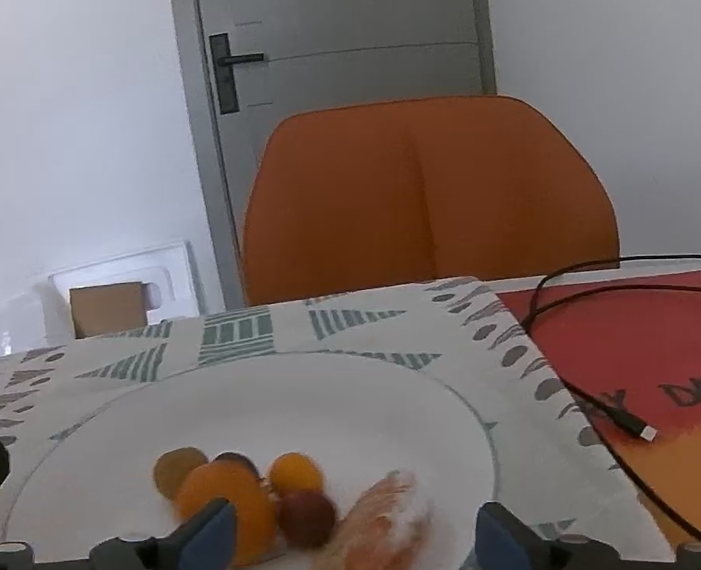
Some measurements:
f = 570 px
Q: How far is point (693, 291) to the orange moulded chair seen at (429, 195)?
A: 38.7 cm
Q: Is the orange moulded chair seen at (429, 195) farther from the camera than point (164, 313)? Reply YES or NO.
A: NO
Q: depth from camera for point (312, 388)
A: 29.3 cm
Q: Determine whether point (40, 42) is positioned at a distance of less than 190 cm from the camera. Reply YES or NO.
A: YES
